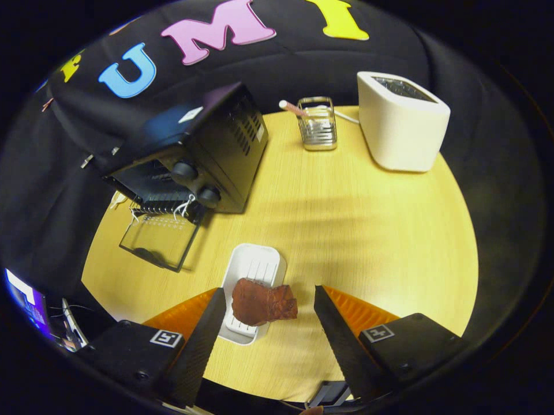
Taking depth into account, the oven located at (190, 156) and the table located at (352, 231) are 25.7 cm apart.
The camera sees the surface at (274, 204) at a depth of 33.2 cm.
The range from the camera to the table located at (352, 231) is 26.7 cm.
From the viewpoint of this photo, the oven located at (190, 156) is 21.5 cm away.
